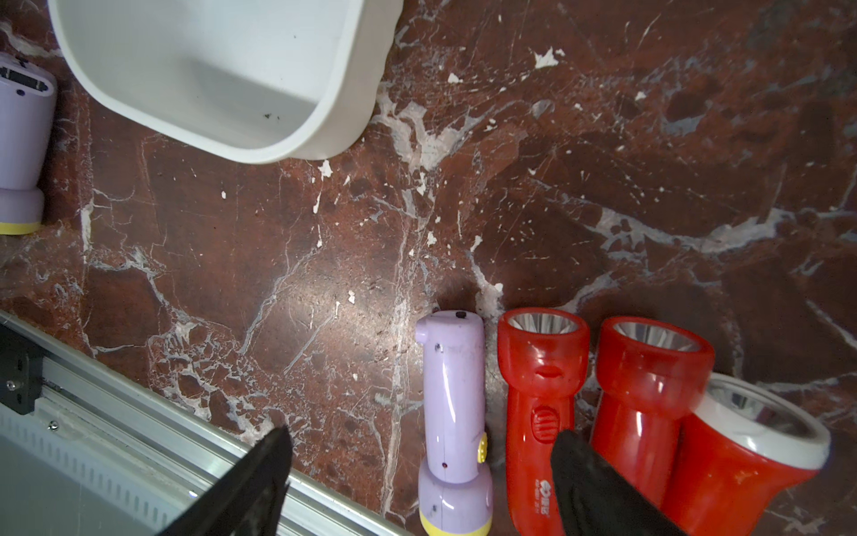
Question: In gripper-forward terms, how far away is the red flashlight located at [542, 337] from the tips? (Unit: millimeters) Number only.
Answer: 55

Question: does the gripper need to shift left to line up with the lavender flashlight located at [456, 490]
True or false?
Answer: false

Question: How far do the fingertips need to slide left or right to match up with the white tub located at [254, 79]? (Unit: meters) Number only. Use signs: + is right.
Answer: -0.110

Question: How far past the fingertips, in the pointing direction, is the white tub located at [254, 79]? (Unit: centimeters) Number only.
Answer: 16.7

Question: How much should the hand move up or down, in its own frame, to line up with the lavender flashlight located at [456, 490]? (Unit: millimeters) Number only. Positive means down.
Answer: 96

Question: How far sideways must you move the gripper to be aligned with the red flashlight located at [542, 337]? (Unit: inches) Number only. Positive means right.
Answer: 2.3

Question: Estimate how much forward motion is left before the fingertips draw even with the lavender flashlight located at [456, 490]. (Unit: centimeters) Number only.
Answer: 4.0

